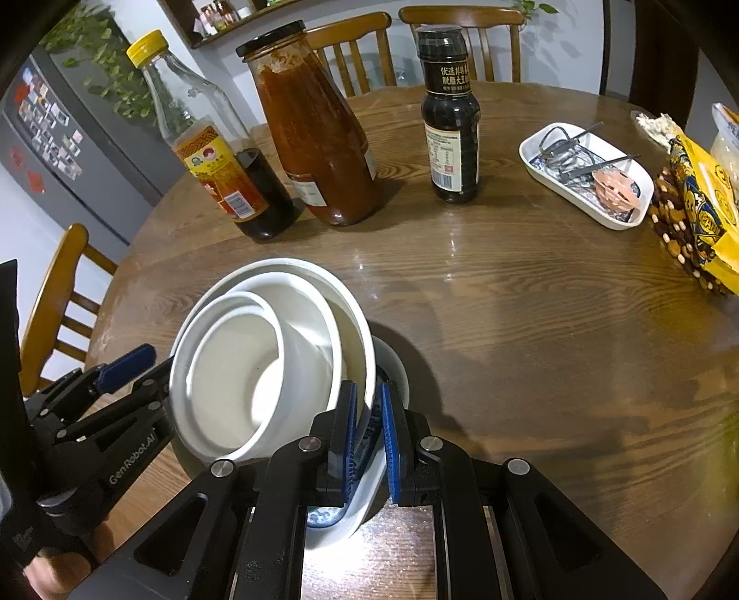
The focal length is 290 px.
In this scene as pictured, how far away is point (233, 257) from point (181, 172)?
1.213m

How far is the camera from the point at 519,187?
0.232 m

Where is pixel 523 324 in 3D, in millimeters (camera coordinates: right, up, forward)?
(111, -6, 180)

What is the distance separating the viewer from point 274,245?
0.277 m

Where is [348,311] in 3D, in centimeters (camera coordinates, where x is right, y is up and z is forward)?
(-0.9, 0.2, 14.0)

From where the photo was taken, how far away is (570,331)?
0.167 m

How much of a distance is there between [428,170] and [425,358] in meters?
0.203

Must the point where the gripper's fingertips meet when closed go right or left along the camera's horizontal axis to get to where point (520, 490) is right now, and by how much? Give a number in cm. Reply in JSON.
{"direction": "right", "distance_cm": 3.9}

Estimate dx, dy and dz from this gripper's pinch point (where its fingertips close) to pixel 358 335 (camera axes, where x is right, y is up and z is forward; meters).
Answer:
(-0.005, 0.027, 0.006)

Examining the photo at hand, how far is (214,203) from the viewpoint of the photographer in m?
0.364

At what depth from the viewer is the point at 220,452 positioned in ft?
0.399

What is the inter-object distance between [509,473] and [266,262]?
0.163 metres

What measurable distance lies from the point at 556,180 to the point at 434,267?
5.96 inches

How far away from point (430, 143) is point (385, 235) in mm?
91

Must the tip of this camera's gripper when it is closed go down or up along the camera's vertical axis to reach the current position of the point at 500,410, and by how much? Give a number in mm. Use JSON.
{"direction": "down", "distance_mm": 24}

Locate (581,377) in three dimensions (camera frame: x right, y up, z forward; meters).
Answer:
(0.148, -0.042, 0.152)

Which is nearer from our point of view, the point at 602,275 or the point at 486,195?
the point at 602,275

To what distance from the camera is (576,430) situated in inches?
5.47

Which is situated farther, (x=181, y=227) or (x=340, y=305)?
(x=181, y=227)

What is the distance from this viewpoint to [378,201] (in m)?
0.266

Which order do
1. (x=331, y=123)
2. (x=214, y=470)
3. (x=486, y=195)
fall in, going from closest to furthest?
(x=214, y=470) → (x=331, y=123) → (x=486, y=195)

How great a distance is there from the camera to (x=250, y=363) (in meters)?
0.169

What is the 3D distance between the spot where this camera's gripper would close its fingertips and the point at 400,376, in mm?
50

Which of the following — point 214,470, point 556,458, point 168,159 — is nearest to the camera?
point 214,470

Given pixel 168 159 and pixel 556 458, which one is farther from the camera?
pixel 168 159

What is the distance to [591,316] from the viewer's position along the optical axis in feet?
0.543

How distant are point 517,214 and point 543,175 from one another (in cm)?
5.3
